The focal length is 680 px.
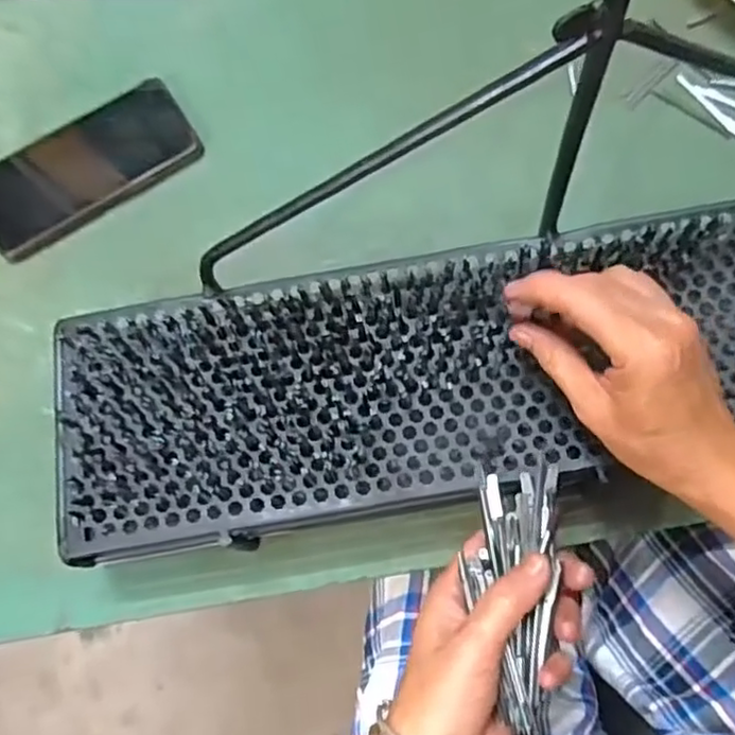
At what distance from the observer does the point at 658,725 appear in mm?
393

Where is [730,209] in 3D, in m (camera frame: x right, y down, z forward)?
(0.218, -0.094, 0.396)

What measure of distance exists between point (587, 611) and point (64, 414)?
15.17 inches

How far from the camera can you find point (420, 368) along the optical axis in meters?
0.387

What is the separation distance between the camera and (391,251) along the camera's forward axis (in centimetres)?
48.9

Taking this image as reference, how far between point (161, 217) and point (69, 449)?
0.196 metres

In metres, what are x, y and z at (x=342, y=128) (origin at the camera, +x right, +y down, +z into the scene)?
(-0.017, -0.180, 0.537)

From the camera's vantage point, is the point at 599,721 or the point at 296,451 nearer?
the point at 296,451

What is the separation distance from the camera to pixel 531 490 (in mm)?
352

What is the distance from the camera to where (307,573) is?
1.413ft

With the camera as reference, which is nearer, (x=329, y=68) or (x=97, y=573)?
(x=97, y=573)

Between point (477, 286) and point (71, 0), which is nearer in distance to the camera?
point (477, 286)

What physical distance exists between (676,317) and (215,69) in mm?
405

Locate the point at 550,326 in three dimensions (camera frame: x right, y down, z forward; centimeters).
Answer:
(9.4, -2.0, 34.1)

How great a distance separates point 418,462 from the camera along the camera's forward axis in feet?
1.232

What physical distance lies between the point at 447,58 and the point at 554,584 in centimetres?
41.5

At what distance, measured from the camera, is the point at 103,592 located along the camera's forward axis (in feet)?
1.436

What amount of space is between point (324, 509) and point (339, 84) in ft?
1.124

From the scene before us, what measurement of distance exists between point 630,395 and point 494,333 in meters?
0.101

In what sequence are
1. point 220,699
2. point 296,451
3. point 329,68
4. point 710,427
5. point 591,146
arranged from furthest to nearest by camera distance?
1. point 220,699
2. point 329,68
3. point 591,146
4. point 296,451
5. point 710,427

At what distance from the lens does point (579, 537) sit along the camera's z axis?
1.361ft

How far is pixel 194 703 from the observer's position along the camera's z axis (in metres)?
0.979

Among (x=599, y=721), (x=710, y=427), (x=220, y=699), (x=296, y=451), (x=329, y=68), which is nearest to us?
(x=710, y=427)
